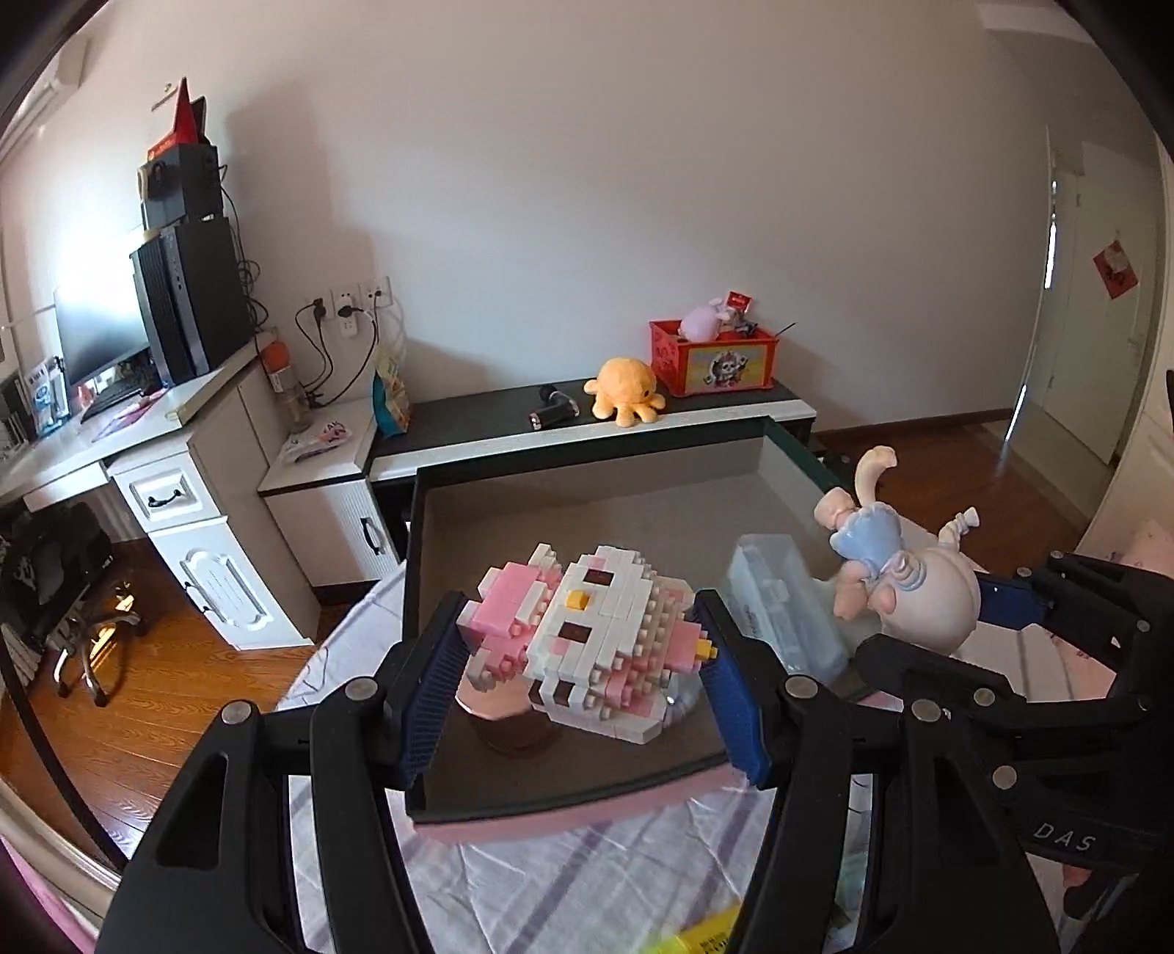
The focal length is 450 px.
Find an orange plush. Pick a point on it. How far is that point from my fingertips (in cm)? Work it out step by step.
Where the fingertips would meet: at (576, 600), depth ≈ 13.1 cm
Orange plush: at (624, 390), depth ≈ 106.8 cm
Forward = object depth - fingertip depth = 106.8 - 13.1 = 93.7 cm
Right of the fingertips ≈ 11.6 cm
Down from the fingertips ≈ -25.7 cm
Straight-line distance = √(forward² + right² + down²) = √(93.7² + 11.6² + (-25.7)²) = 97.9 cm
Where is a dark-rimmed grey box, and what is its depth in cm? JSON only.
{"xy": [588, 456], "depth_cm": 33.0}
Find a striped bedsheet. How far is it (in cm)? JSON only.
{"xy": [588, 867], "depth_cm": 14.6}
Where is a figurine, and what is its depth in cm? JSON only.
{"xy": [866, 544], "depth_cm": 13.6}
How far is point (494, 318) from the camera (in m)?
1.183
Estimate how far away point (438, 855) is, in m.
0.148
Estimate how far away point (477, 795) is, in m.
0.172
